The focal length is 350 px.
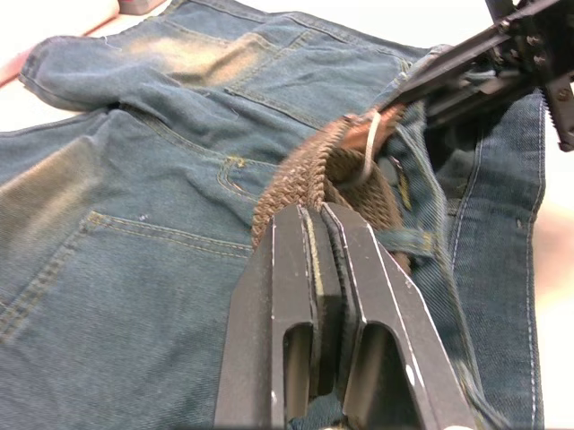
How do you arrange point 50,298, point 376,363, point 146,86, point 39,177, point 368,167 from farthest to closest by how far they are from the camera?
point 146,86, point 39,177, point 50,298, point 368,167, point 376,363

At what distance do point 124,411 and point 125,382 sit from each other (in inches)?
0.62

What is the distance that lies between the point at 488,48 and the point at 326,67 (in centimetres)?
23.6

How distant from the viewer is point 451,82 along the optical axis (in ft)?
0.627

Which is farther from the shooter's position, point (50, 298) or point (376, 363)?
point (50, 298)

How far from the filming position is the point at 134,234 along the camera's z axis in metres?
0.255

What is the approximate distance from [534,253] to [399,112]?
0.459ft

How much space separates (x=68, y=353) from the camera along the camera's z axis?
20.5 cm

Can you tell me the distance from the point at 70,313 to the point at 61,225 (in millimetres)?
72

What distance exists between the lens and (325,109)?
33.6cm

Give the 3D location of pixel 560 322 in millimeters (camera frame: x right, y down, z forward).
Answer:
(160, 64, 202)

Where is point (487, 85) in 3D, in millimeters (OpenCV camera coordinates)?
(107, -67, 186)

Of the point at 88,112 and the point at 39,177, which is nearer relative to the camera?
the point at 39,177

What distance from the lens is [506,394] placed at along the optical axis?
0.173m

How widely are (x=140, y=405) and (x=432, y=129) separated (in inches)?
8.40

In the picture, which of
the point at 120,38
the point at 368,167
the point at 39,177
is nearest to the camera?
the point at 368,167

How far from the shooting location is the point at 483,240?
22.8cm

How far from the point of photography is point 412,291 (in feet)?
0.210

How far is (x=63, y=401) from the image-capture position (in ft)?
0.617

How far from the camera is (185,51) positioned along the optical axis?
449mm

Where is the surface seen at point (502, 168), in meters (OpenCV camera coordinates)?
(0.160, -0.032, 0.259)

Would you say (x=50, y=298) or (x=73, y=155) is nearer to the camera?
(x=50, y=298)

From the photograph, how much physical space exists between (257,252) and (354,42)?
424mm
